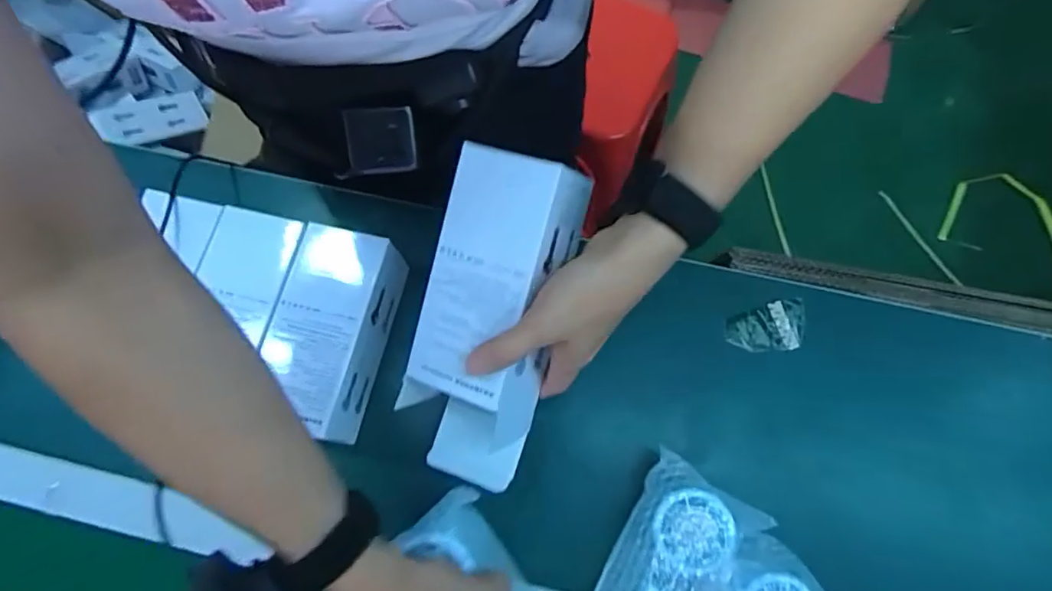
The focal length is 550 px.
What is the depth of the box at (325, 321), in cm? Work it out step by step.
Endpoints: (377, 236), (314, 438)
True size ≈ 17.6 cm
Size in the image = √((377 − 314)² + (438 − 236)²) = 212 px
Depth = focal length × true size / size in the image = 550 × 17.6 / 212 = 45.7 cm
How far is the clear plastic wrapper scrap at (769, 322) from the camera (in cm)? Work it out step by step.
Endpoints: (724, 327), (804, 324)
True size ≈ 7.2 cm
Size in the image = √((804 − 724)² + (327 − 324)²) = 80 px
Depth = focal length × true size / size in the image = 550 × 7.2 / 80 = 49.5 cm
